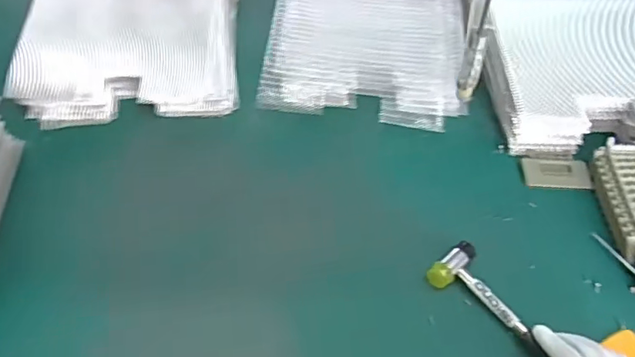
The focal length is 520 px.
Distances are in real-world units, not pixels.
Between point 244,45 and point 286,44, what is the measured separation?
8.1cm

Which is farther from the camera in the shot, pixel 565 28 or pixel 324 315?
pixel 565 28

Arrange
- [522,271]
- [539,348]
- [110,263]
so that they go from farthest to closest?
[110,263] → [522,271] → [539,348]

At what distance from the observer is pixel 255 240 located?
2.487ft

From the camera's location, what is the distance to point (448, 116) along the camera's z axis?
0.740m

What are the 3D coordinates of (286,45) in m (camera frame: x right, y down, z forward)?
(-0.044, -0.187, 0.731)

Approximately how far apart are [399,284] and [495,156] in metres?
0.214

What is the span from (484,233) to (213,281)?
37.2 centimetres

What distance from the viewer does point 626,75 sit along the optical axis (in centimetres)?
76.2

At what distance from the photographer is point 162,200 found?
73.4cm

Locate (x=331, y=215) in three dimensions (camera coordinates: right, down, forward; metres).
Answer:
(0.020, 0.052, 0.751)

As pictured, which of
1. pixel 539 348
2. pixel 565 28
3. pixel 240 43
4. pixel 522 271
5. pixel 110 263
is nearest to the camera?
pixel 539 348

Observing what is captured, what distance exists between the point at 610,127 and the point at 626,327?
0.277 metres

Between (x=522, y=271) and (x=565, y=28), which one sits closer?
(x=522, y=271)

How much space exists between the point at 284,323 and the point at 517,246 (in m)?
0.326

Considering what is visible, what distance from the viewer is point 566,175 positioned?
0.681m

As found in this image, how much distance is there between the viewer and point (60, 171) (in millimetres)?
675

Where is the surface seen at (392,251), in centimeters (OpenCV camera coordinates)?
(10.2, 9.9, 71.6)

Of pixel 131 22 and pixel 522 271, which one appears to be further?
pixel 131 22

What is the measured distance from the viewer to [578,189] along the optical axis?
669 mm

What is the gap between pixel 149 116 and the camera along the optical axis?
2.345 ft

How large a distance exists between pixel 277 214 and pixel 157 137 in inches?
7.85

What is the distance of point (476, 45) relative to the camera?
313mm
